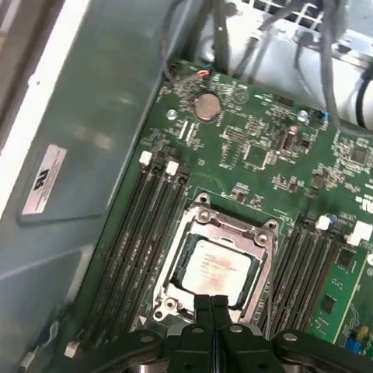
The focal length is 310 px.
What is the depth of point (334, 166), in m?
0.236
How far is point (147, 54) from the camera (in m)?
0.192
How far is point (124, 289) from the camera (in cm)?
23.1
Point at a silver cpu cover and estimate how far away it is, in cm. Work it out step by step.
Position in the image: (231, 230)
Endpoints: (168, 252), (264, 289)
Apparent size = sqrt((264 - 168)**2 + (289 - 252)**2) = 103 px
Physical size ~ 7.8 cm
Distance from the camera = focal length * physical size / apparent size = 310 * 7.8 / 103 = 23.5 cm
